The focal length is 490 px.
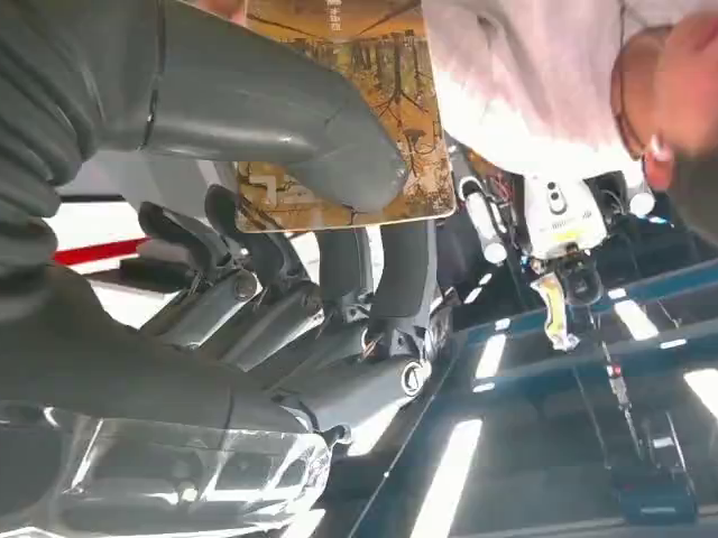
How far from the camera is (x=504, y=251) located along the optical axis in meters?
2.12

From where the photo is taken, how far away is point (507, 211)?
2106 millimetres

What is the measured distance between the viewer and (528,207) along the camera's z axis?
6.642ft

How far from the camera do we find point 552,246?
2037 mm

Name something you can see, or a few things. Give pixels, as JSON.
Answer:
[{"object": "brown patterned card", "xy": [406, 67]}]
